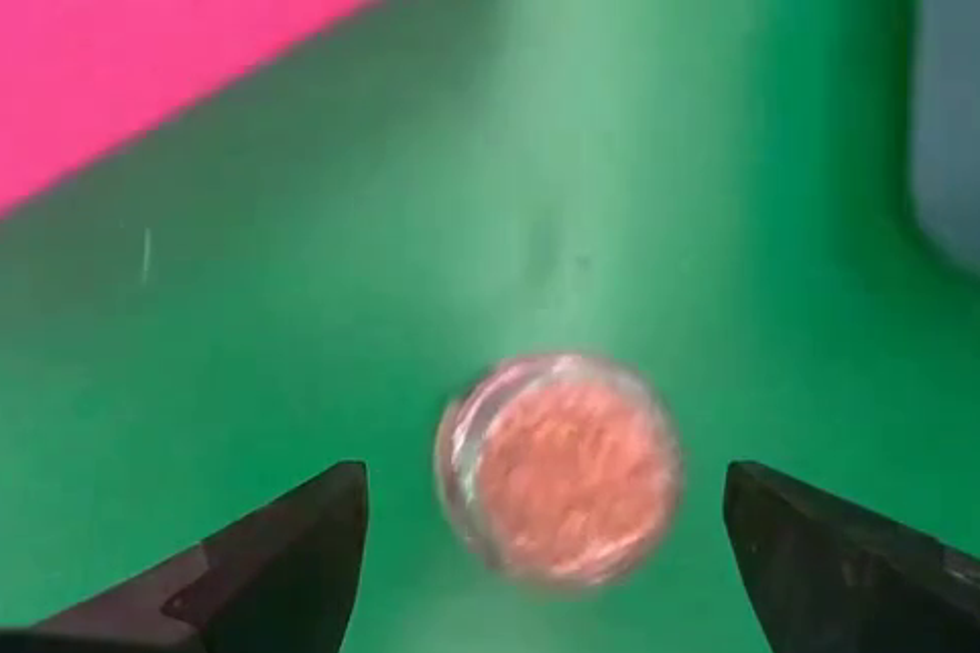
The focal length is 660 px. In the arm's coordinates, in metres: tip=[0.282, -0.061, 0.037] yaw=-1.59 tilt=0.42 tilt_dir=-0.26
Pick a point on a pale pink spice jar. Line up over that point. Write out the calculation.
Pale pink spice jar: at (560, 472)
Where the gripper would land: (550, 487)
Gap right in the picture ≈ 0.000 m
Gap up in the picture ≈ 0.003 m
Picture right, in the arm's axes = (cos(yaw), sin(yaw)) = (cos(-1.59), sin(-1.59)) = (-0.019, -1.000)
Picture up, in the arm's axes = (-sin(yaw), cos(yaw)) = (1.000, -0.019)
Move = gap right · picture right + gap up · picture up = 0.000 · (-0.019, -1.000) + 0.003 · (1.000, -0.019) = (0.003, 0.000) m
Goal = tip + move = (0.282, -0.061) + (0.003, 0.000) = (0.285, -0.061) m
Length of the move = √(0.003² + 0.000²) = 0.003 m
Already lined up (within 0.02 m)? 0.003 < 0.02, so yes
